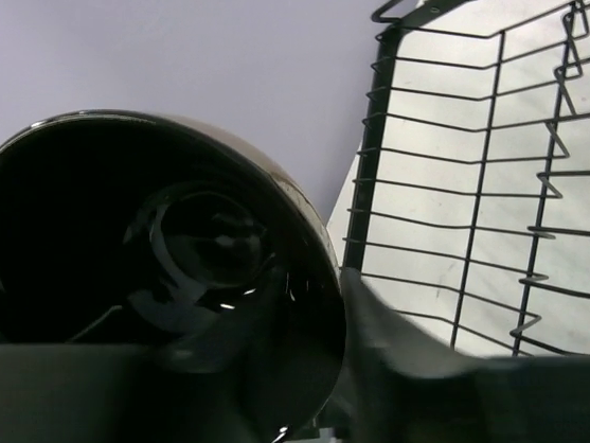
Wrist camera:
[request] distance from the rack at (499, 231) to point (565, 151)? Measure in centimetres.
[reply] ~8 centimetres
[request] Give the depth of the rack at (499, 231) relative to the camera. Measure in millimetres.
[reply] ~340 millimetres
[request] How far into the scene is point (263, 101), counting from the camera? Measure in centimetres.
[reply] ~56 centimetres
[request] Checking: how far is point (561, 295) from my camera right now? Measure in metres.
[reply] ~0.28 metres
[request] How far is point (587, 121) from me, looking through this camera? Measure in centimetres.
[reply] ~28 centimetres
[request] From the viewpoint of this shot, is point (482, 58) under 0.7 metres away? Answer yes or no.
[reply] yes
